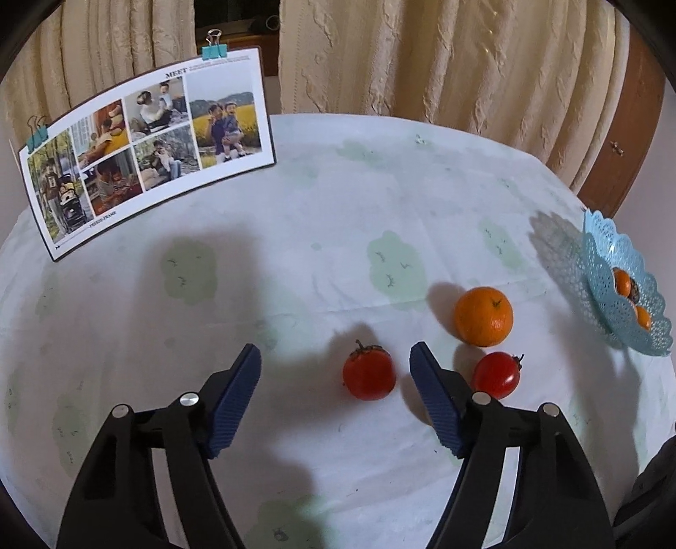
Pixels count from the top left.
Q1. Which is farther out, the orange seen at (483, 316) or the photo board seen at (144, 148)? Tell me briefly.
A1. Probably the photo board.

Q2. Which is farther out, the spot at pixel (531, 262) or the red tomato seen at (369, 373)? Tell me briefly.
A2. Probably the spot at pixel (531, 262).

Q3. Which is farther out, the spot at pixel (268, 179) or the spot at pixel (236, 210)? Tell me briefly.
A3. Probably the spot at pixel (268, 179).

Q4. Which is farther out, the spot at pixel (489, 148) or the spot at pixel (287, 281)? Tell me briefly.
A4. Probably the spot at pixel (489, 148).

